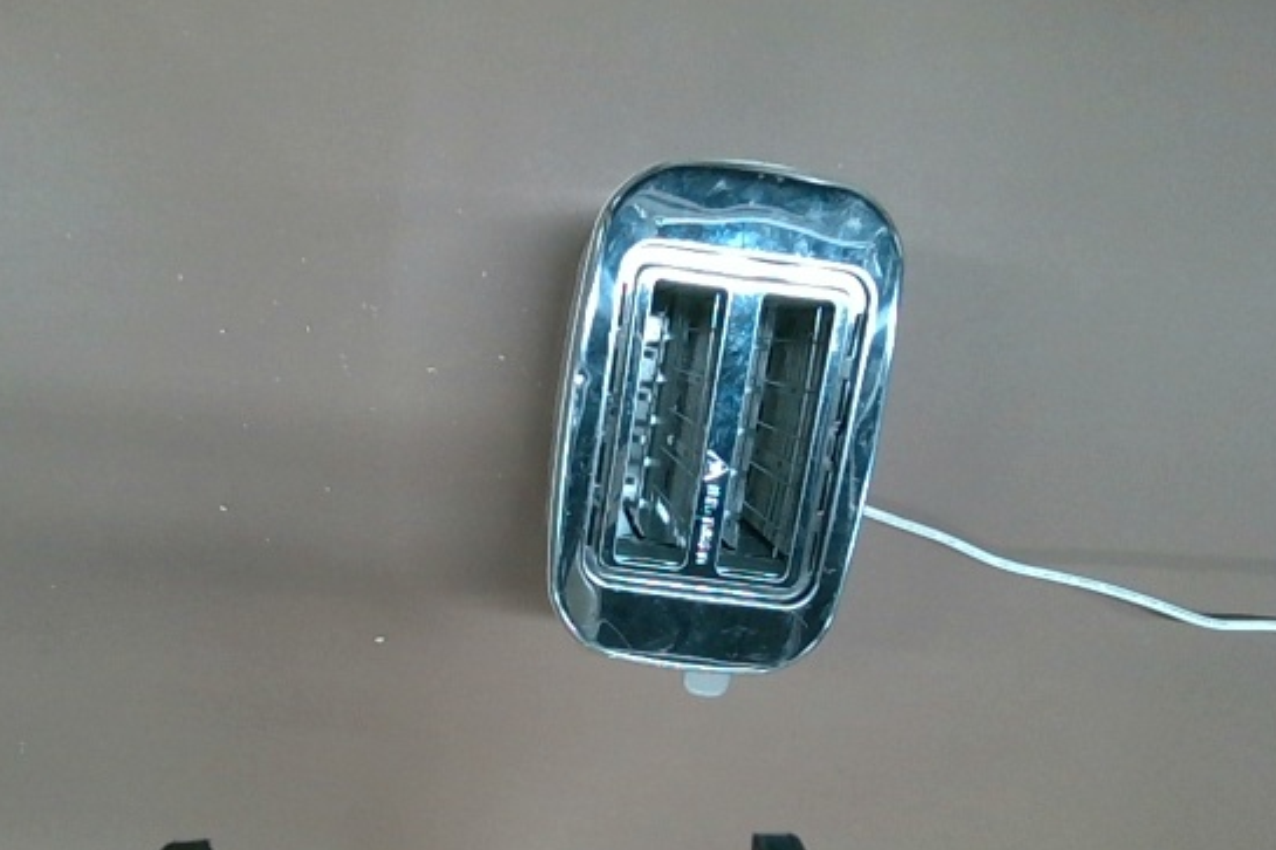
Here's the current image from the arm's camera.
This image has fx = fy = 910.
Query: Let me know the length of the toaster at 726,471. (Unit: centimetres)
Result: 24.4 centimetres
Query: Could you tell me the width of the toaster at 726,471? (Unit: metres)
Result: 0.156 metres
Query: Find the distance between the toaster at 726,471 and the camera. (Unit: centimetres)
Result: 44.7 centimetres
